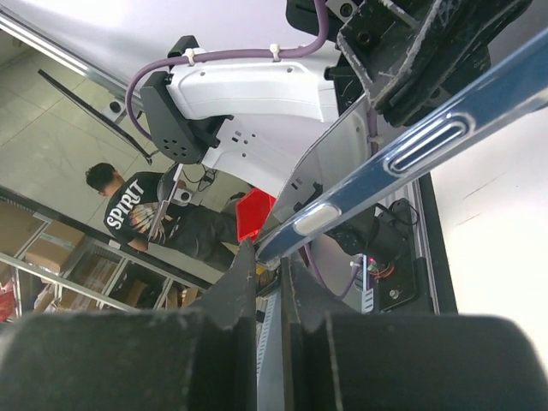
<question>Find which of pixel x=364, y=302 and pixel x=441, y=323 lies farther from the camera.</question>
<answer>As for pixel x=364, y=302 and pixel x=441, y=323, the farther away is pixel x=364, y=302.</answer>
<question>does the camera sit more than 5 meters from pixel x=80, y=211
Yes or no?</question>
<answer>No</answer>
<question>Would you say pixel x=495, y=176 lies more than 0.7 meters from where the camera is? Yes or no?</question>
<answer>No</answer>
